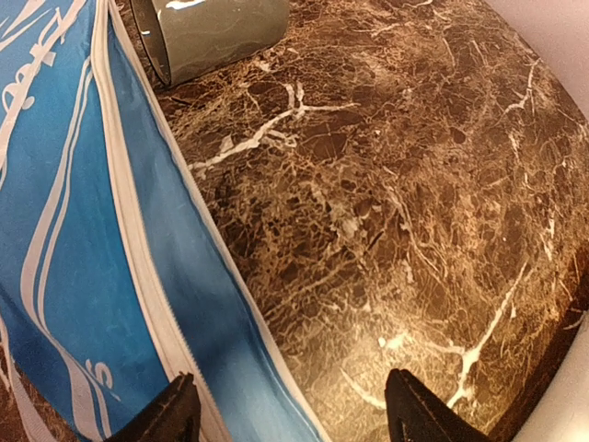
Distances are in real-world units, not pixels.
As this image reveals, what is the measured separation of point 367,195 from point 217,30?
0.140 m

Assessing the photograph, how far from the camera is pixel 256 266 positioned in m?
0.183

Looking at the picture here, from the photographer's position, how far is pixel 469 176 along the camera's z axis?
0.738 ft

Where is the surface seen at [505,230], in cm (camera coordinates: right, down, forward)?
(18.1, 0.7, 21.8)

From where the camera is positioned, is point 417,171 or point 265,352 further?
point 417,171

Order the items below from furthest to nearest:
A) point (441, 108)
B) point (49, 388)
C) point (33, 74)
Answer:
point (441, 108) → point (33, 74) → point (49, 388)

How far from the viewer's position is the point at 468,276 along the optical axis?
7.97 inches

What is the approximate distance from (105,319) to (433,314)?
0.192 m

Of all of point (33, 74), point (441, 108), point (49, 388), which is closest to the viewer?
point (49, 388)

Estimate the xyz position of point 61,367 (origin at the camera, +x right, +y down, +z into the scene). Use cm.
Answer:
(-9.7, 6.3, 10.2)

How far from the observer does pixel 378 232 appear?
200 millimetres

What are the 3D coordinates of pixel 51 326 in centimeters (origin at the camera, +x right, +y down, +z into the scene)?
(-9.4, 4.2, 9.7)

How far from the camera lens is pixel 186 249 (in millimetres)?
169

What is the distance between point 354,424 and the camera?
166mm

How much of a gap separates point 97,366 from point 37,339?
1.50 inches

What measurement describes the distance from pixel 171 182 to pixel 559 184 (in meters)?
0.364

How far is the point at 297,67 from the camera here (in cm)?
22.6

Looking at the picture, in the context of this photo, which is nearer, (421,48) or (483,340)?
(483,340)

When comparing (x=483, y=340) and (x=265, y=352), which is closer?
(x=265, y=352)

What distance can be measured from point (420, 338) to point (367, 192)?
0.104 metres

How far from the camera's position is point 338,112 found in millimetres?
220

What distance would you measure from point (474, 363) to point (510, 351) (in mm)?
41

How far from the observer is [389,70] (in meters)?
0.241
